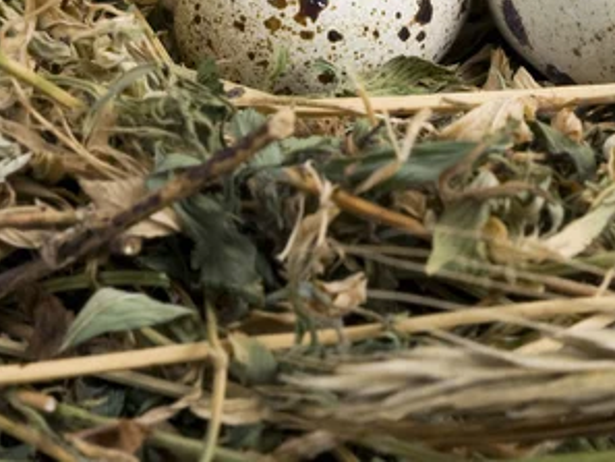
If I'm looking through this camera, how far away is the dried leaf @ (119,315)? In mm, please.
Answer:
~211 mm
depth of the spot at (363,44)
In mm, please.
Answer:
~254 mm
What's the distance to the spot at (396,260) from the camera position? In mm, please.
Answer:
~217 mm
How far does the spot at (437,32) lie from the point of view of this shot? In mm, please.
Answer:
~262 mm
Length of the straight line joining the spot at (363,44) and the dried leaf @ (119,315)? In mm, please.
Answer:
~53 mm
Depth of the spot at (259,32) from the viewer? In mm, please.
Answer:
~251 mm
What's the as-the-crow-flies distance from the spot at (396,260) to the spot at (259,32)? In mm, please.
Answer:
~45 mm
